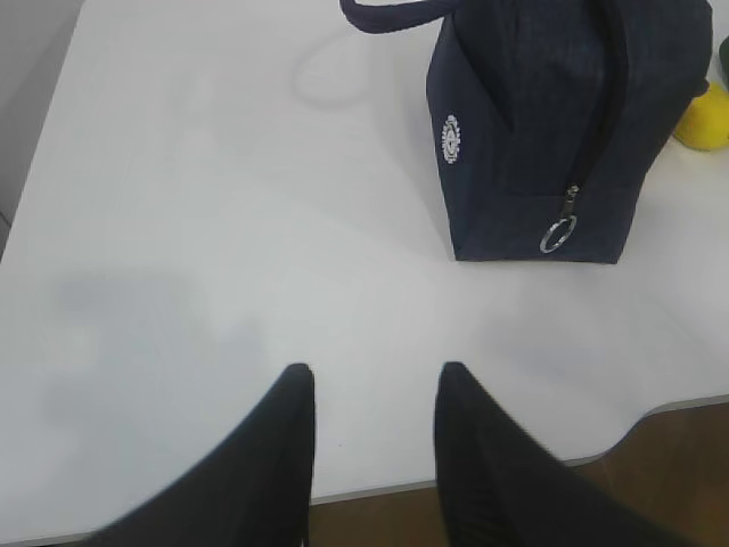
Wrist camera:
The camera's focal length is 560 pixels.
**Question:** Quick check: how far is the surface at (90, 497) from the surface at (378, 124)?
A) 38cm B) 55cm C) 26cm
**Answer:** A

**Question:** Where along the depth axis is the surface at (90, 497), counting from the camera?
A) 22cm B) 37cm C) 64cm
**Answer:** B

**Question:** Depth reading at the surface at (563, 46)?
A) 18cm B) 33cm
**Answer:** B

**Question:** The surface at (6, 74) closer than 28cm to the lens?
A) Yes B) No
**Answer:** B

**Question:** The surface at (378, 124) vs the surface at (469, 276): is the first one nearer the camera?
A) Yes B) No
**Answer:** B

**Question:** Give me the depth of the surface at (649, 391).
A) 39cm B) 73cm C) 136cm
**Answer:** A

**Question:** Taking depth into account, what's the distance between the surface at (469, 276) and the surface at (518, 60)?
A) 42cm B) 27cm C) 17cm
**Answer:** C

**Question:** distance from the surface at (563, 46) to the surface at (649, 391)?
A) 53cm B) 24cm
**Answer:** B

